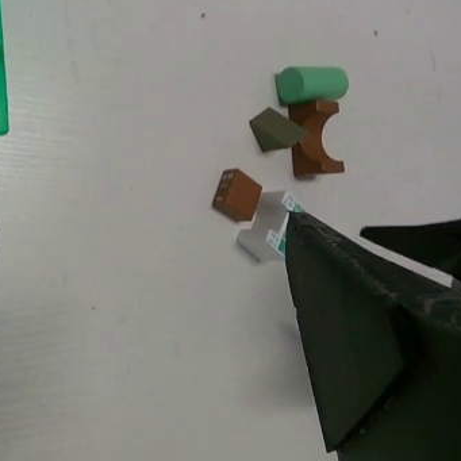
Prompt: If horizontal pixel positions are counted from the image's right edge, is the brown arch block at pixel (310, 158)'s value larger or smaller than the gripper's?
Response: smaller

Prompt: With y measured upward from the image's bottom edge, is the y of the brown arch block at pixel (310, 158) greater than the y of the green cylinder at pixel (302, 84)?
Response: no

